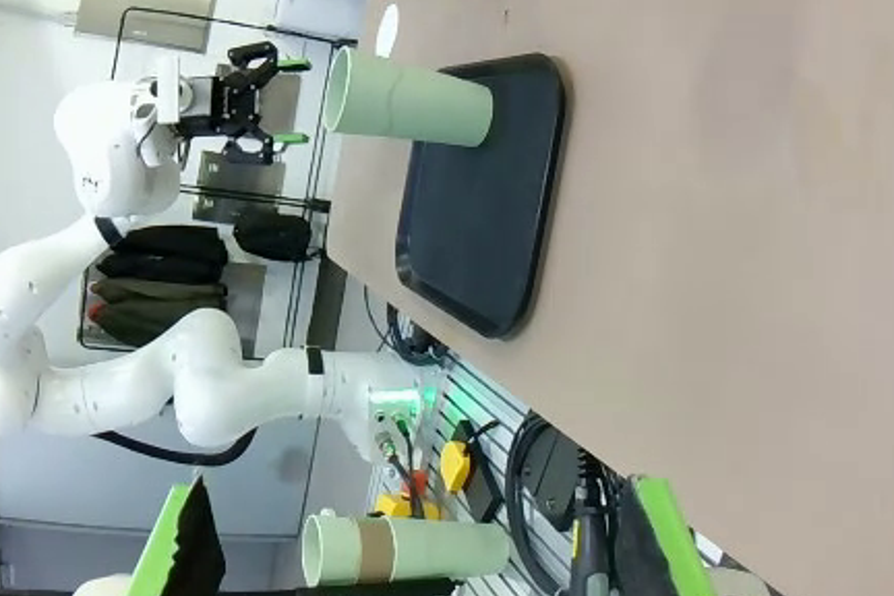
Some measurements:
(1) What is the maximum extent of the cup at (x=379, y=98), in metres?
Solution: Around 0.167 metres
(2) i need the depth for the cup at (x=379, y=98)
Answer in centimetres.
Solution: Around 68.8 centimetres
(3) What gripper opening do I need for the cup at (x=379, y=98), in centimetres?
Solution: Around 7.2 centimetres
